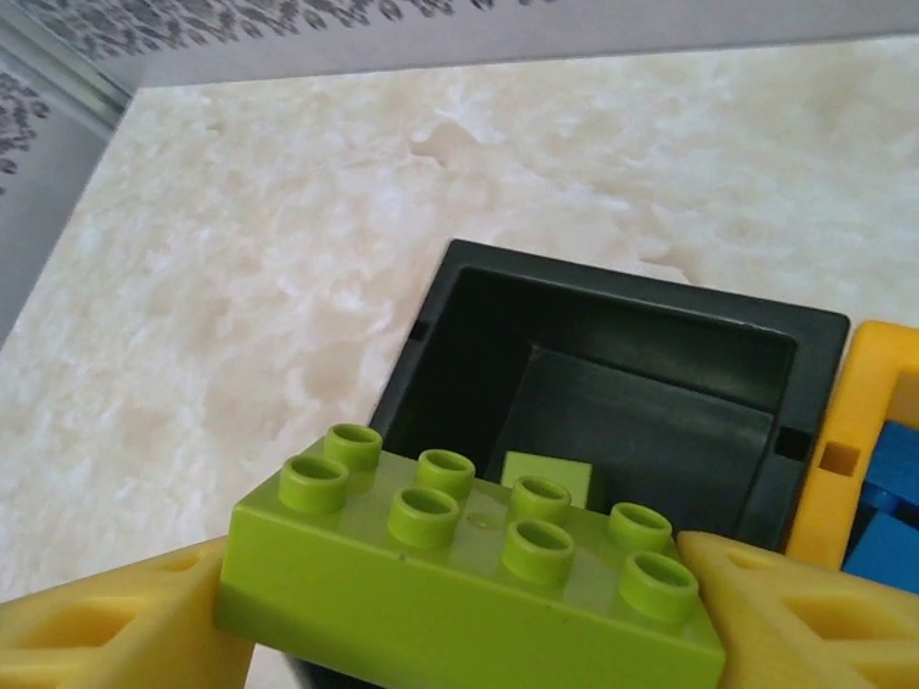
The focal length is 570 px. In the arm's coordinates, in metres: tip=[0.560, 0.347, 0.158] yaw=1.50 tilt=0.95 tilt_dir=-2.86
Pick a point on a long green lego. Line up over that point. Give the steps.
Long green lego: pixel (474, 574)
Spot straight below the gripper: (463, 563)
Error right in the picture ≈ 0.012 m
Error up in the picture ≈ -0.003 m
Picture right, in the arm's axes = (cos(yaw), sin(yaw)) = (cos(1.50), sin(1.50)) = (0.071, 0.997)
Picture up, in the arm's axes = (-sin(yaw), cos(yaw)) = (-0.997, 0.071)
Move = error right × picture right + error up × picture up = 0.012 × (0.071, 0.997) + (-0.003) × (-0.997, 0.071) = (0.004, 0.012) m
Goal = tip + move = (0.560, 0.347) + (0.004, 0.012) = (0.564, 0.359) m
Distance to move = √(0.004² + 0.012²) = 0.013 m
Lined up to begin with (within 0.02 m)? 0.013 < 0.02, so yes
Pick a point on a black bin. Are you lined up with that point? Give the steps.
Black bin: pixel (646, 388)
Spot straight below the gripper: (463, 563)
Error right in the picture ≈ 0.017 m
Error up in the picture ≈ 0.071 m
Picture right, in the arm's axes = (cos(yaw), sin(yaw)) = (cos(1.50), sin(1.50)) = (0.071, 0.997)
Picture up, in the arm's axes = (-sin(yaw), cos(yaw)) = (-0.997, 0.071)
Move = error right × picture right + error up × picture up = 0.017 × (0.071, 0.997) + 0.071 × (-0.997, 0.071) = (-0.070, 0.022) m
Goal = tip + move = (0.560, 0.347) + (-0.070, 0.022) = (0.490, 0.369) m
Distance to move = √((-0.070)² + 0.022²) = 0.073 m
Lined up (within 0.02 m)? 0.073 ≥ 0.02, so no
